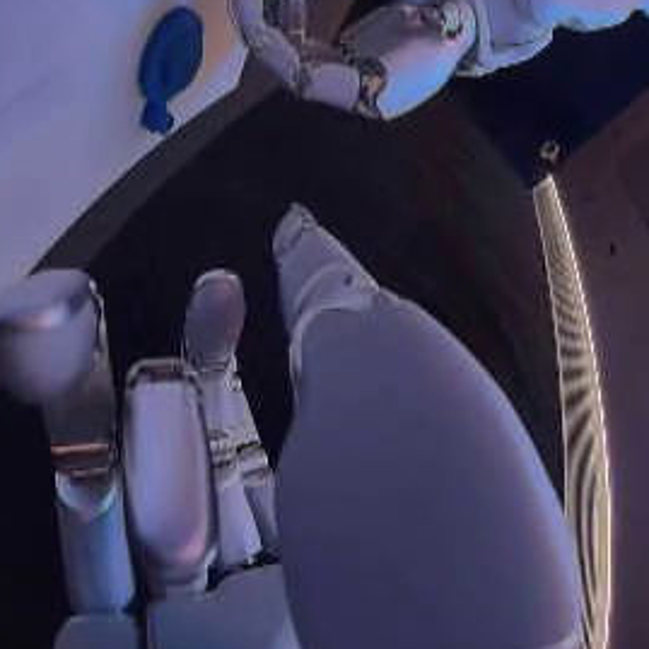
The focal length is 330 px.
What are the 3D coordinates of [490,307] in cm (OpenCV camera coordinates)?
(80.4, -7.9, 146.2)

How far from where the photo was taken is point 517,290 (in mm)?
1698

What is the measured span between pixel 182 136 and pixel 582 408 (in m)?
2.190

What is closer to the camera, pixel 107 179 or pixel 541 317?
pixel 107 179

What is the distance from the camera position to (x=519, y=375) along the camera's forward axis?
1.463 m

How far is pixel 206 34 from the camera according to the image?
0.229 m

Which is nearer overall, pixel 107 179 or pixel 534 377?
pixel 107 179

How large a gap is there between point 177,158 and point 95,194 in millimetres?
152

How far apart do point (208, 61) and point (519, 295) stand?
6.251 ft

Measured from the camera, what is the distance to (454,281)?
4.419ft

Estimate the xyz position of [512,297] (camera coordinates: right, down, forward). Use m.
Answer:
(1.039, -0.137, 1.636)

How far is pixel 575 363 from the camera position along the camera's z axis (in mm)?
1735

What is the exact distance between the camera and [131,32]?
0.500 feet

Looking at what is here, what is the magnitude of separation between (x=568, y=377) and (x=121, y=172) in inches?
91.77

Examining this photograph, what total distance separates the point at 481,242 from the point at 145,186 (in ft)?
5.459

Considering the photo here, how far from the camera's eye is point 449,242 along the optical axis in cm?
141.4

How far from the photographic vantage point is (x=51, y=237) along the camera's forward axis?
17.9cm

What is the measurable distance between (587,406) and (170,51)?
2227 mm

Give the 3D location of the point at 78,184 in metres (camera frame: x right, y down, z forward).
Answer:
(-0.172, -0.084, 0.184)

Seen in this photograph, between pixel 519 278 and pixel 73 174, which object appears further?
pixel 519 278

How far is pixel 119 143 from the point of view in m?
0.207
